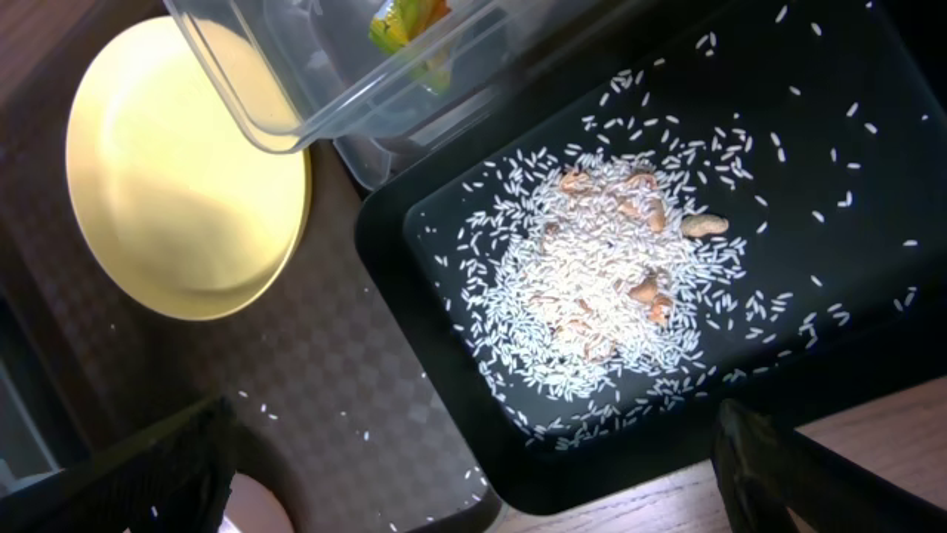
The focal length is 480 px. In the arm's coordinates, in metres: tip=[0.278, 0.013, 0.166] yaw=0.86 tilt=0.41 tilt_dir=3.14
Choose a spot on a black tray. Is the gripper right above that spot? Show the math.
Black tray: pixel (850, 65)
Going straight down, the gripper lands at: (556, 292)
Gap right in the picture ≈ 0.127 m
Gap up in the picture ≈ 0.109 m
Picture right, in the arm's axes = (cos(yaw), sin(yaw)) = (cos(0.86), sin(0.86)) = (0.652, 0.758)
Picture up, in the arm's axes = (-sin(yaw), cos(yaw)) = (-0.758, 0.652)
Move = gap right × picture right + gap up × picture up = 0.127 × (0.652, 0.758) + 0.109 × (-0.758, 0.652) = (0.000, 0.167) m
Goal = tip + move = (0.278, 0.013) + (0.000, 0.167) = (0.278, 0.180) m
Distance to move = √(0.000² + 0.167²) = 0.167 m
Lined up (within 0.02 m)? 0.167 ≥ 0.02, so no
